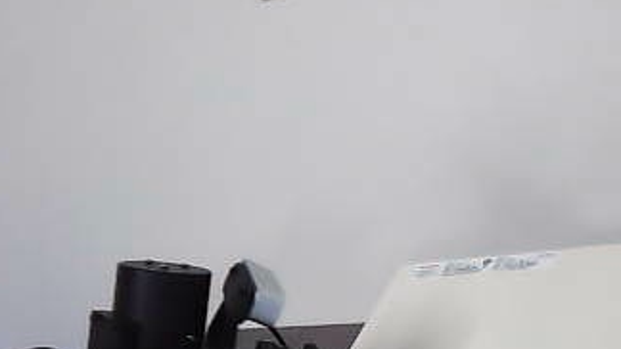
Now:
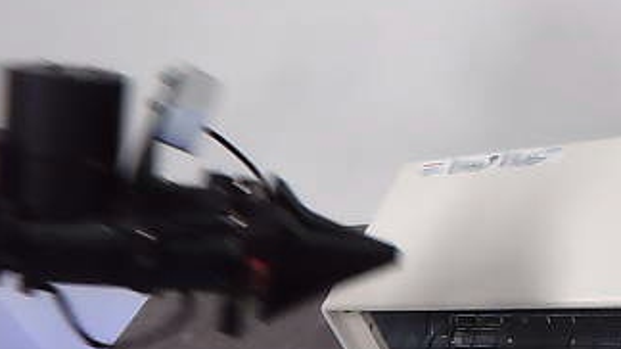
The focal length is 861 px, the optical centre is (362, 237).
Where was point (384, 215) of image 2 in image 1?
[381, 319]
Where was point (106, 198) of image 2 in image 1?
moved
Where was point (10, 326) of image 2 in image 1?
out of view
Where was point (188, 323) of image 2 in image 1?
out of view
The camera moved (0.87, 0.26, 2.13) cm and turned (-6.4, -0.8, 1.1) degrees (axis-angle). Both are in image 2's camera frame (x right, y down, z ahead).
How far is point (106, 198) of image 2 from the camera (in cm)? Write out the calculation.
Same point in image 1: it moved, so can't triangulate
Depth ≈ 45.5 cm
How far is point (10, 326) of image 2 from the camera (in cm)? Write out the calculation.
Same point in image 1: out of view, so can't triangulate
Depth ≈ 169.3 cm
